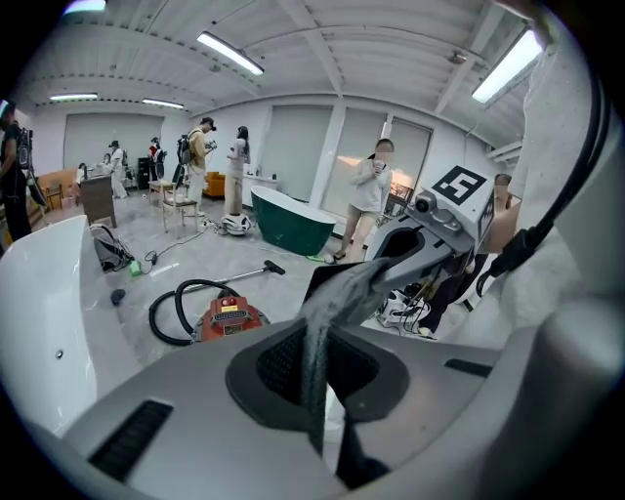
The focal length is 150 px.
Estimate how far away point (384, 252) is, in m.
0.175
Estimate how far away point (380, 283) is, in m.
0.148
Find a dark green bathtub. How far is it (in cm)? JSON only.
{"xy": [294, 227], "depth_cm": 175.1}
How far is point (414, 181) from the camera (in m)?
2.247
